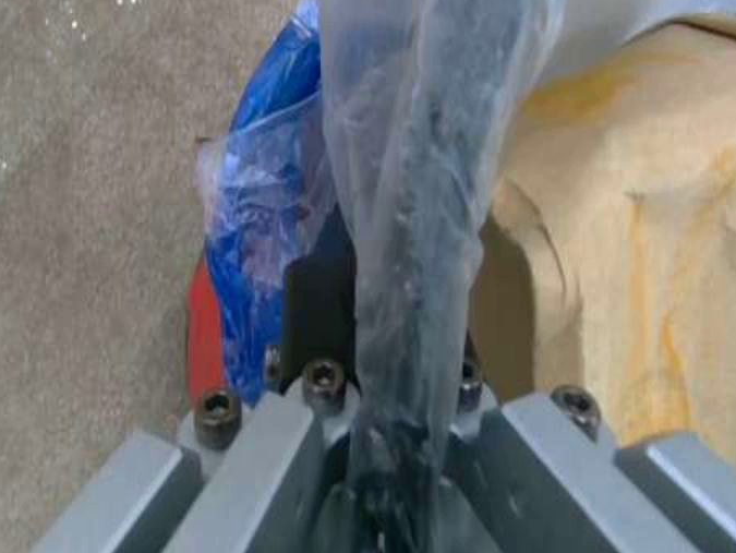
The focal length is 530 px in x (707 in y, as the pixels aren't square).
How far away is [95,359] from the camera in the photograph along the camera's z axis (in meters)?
0.303

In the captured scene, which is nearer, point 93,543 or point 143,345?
point 93,543

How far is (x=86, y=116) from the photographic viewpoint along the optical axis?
0.317 metres

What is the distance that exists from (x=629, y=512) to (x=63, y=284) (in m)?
0.314

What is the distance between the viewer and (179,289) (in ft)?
1.102

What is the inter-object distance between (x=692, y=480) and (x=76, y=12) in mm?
370

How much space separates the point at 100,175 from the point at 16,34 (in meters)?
0.082

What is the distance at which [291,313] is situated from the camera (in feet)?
0.364

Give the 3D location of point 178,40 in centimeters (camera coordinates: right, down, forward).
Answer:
(-13.4, -12.5, 35.8)

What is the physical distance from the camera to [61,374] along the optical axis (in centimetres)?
29.2

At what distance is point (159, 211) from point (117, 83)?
2.75 inches

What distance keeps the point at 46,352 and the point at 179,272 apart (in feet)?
0.283

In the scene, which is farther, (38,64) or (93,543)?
(38,64)

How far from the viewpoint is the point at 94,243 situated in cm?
31.1

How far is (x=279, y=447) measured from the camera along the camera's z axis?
77mm

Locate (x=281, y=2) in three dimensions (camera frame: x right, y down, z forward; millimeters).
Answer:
(-69, -164, 413)

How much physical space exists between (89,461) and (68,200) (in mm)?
118

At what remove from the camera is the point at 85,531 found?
62 millimetres

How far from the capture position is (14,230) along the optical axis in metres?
0.288

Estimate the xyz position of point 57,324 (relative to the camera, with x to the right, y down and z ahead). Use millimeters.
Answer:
(-183, 21, 294)
